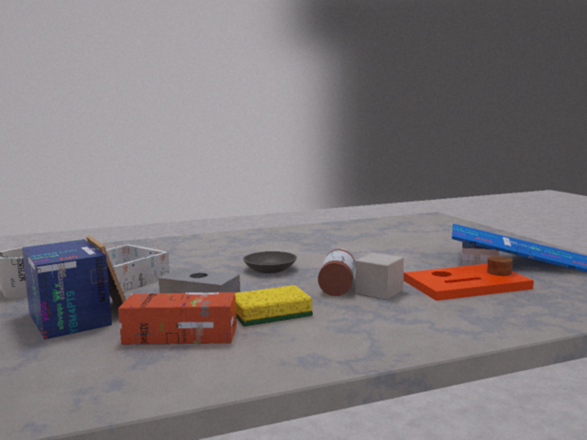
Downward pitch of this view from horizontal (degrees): 11 degrees
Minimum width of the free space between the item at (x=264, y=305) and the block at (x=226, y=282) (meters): 0.029 m
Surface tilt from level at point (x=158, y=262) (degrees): 90 degrees
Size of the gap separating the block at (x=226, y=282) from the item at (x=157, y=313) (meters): 0.079 m
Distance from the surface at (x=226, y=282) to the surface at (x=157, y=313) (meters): 0.151 m
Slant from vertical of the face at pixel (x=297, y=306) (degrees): 0 degrees
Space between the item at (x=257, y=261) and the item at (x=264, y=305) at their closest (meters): 0.119 m
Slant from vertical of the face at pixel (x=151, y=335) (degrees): 0 degrees
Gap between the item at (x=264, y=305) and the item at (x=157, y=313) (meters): 0.007 m
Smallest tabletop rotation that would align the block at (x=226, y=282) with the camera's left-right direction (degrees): 23 degrees
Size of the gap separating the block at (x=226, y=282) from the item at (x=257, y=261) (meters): 0.078 m
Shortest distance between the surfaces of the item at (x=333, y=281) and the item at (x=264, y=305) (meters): 0.039 m
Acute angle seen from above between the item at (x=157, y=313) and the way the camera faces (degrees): 89 degrees
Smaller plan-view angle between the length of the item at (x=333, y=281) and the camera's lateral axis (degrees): 81 degrees
